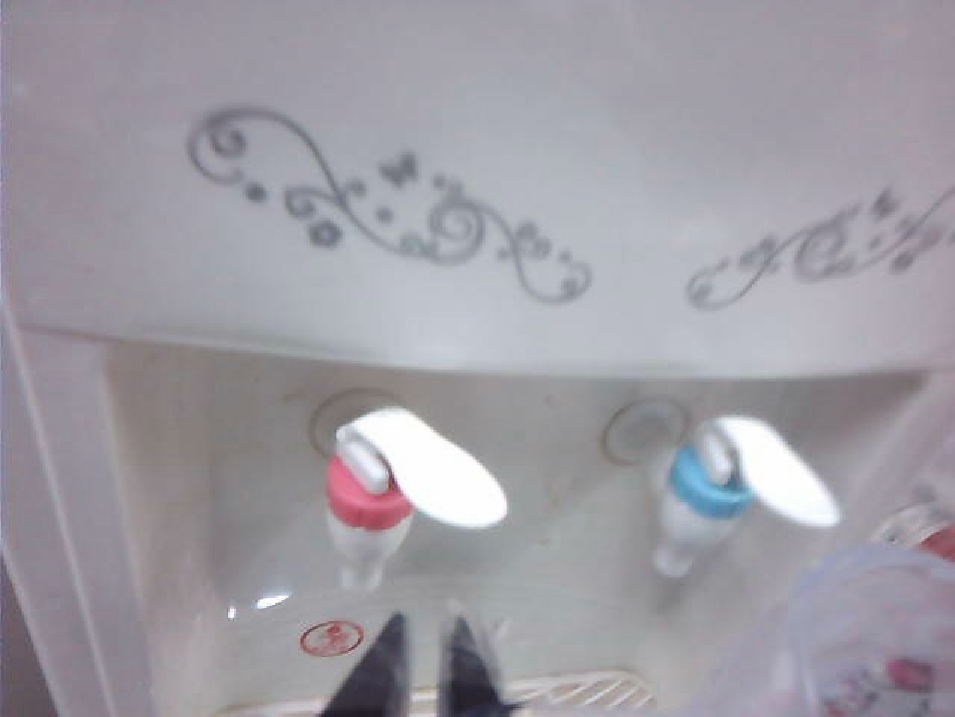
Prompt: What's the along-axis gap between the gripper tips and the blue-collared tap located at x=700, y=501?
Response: 9 cm.

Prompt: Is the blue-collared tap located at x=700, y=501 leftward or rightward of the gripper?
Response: Right.

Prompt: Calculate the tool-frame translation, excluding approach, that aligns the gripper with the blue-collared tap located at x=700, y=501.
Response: 7 cm right / 6 cm down.

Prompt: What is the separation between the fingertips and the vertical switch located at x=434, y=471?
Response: 6 cm.

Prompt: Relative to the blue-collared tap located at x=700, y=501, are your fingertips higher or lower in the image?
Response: Lower.

